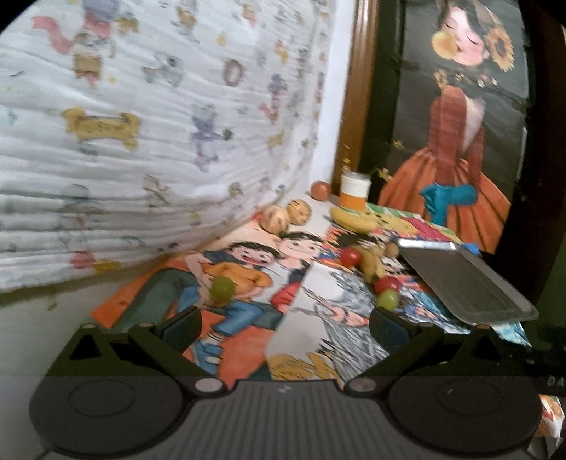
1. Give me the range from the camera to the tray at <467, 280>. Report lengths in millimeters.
Close to 385 mm.
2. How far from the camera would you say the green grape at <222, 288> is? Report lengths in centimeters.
About 25.0 cm.
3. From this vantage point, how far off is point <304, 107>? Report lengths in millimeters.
Looks like 534 mm.
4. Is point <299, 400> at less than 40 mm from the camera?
nope
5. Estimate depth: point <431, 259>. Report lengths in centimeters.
The camera is 45.4 cm from point <431, 259>.
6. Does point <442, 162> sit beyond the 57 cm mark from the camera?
yep
